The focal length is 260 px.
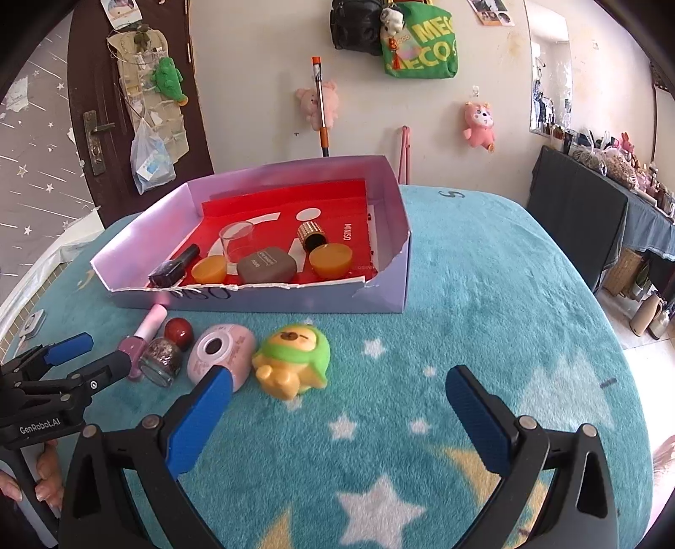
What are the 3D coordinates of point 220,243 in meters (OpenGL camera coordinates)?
(-0.149, 0.063, -0.298)

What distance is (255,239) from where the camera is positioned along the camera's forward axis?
11.58 inches

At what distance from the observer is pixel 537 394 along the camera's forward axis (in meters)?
0.12

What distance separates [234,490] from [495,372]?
0.17m

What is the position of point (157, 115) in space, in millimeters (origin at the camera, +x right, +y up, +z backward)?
(-762, 748, -691)

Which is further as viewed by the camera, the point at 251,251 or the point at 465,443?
the point at 251,251

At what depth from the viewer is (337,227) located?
0.29 metres

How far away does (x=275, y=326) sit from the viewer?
191 mm

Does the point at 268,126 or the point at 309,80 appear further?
the point at 268,126

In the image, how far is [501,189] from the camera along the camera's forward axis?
1116mm

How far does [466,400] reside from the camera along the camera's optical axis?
3.30 inches

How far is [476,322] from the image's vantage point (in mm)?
173

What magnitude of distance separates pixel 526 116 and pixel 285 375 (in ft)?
4.97

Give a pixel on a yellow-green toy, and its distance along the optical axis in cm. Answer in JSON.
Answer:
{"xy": [293, 363], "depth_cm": 12.9}

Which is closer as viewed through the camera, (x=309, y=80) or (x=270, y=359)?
(x=270, y=359)

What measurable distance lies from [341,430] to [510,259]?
0.764 ft

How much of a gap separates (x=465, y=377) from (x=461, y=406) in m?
0.01

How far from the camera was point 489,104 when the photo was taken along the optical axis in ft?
2.68
